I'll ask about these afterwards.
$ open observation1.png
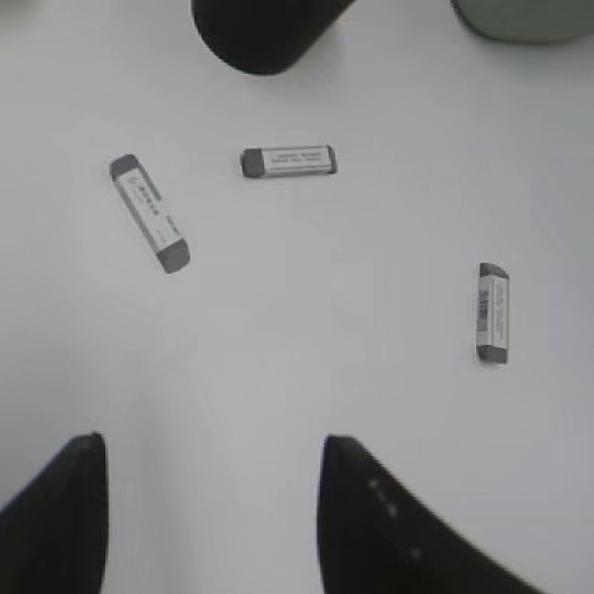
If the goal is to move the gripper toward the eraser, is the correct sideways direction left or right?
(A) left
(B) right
A
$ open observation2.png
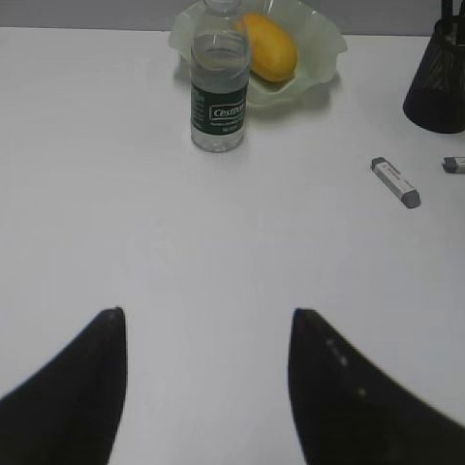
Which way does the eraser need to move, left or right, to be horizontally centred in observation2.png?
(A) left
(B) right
A
